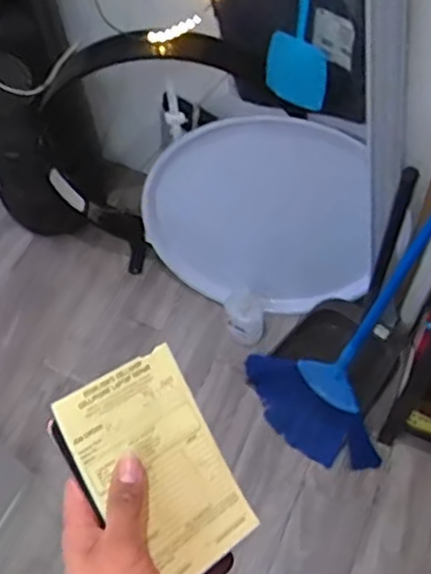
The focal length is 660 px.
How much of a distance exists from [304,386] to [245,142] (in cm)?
54.8

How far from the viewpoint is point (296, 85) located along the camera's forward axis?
120.9cm

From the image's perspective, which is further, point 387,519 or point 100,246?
point 100,246

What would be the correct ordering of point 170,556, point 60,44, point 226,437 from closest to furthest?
point 170,556 < point 60,44 < point 226,437

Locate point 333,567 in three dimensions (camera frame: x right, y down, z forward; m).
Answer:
(0.245, 0.583, 1.414)

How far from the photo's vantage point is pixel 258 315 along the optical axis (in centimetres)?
158.8

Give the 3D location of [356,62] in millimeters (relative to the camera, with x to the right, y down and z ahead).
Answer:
(247, -395, 1155)

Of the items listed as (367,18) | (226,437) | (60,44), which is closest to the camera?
(367,18)

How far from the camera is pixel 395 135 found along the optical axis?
50.93 inches

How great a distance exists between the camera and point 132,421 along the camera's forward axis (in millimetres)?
485

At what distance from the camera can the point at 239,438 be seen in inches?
64.30

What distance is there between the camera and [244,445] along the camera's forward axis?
153.5cm

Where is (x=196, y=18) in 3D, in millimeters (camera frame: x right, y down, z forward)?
(-35, -489, 1188)

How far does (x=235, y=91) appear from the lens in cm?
137.5

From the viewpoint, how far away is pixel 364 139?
1.300 meters

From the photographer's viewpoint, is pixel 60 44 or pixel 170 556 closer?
pixel 170 556

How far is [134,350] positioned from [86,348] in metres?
0.120

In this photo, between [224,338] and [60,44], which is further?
[224,338]

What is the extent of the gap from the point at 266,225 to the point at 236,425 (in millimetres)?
499

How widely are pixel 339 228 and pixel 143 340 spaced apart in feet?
1.883

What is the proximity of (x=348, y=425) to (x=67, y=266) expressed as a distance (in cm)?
77.6

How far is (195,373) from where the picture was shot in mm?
1691

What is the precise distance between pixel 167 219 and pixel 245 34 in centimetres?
49.7
